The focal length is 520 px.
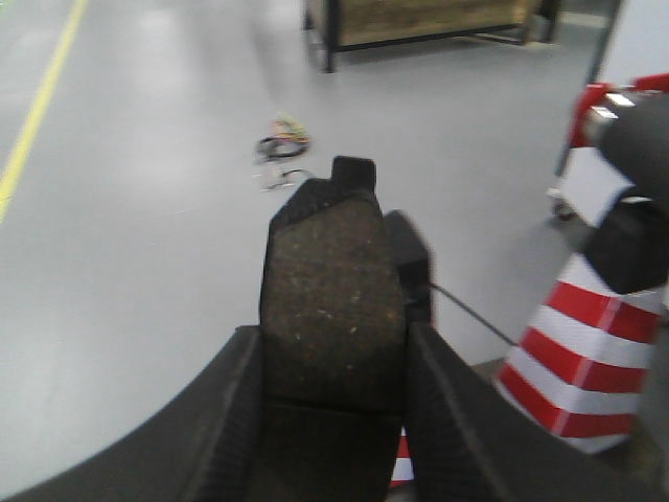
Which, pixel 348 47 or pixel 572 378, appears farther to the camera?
pixel 348 47

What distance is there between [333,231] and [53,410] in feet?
4.47

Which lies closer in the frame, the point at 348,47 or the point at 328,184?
the point at 328,184

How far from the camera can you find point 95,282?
1.55 metres

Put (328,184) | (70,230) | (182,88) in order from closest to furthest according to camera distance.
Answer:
1. (328,184)
2. (70,230)
3. (182,88)

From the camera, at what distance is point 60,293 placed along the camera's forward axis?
1521 millimetres

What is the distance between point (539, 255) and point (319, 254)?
1672mm

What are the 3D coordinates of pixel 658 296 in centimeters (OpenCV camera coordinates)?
(51.6, 9.9, 82.8)

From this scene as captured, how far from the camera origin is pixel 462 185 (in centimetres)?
196.5

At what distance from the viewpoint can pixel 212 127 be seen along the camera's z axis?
222.2 centimetres

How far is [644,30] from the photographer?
48.63 inches

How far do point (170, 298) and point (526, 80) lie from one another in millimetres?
1941

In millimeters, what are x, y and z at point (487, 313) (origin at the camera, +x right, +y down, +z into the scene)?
(444, 228, 1495)

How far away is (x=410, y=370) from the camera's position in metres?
0.08

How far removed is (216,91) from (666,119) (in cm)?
213.4

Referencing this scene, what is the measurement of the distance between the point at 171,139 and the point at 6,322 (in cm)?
98.3

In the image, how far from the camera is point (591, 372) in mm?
763

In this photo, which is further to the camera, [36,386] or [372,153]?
[372,153]

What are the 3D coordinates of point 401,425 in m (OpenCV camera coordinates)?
(0.016, 0.045, 0.121)

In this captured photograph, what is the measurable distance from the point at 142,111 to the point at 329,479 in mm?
2453

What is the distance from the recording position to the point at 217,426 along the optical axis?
81 mm

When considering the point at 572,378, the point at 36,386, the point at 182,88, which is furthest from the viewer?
the point at 182,88

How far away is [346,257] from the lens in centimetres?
11.4
